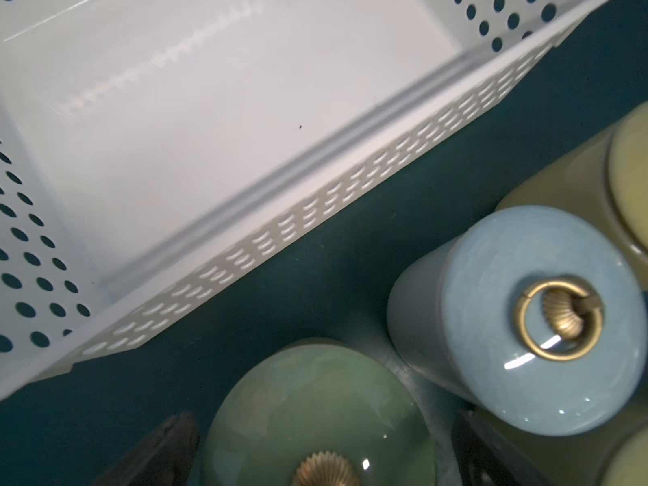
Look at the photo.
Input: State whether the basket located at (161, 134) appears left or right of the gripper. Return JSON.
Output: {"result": "left"}
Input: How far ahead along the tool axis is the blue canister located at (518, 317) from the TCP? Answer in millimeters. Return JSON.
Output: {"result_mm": 9}
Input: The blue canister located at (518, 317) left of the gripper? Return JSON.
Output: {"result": false}
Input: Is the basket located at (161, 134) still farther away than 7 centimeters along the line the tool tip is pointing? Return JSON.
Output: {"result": true}
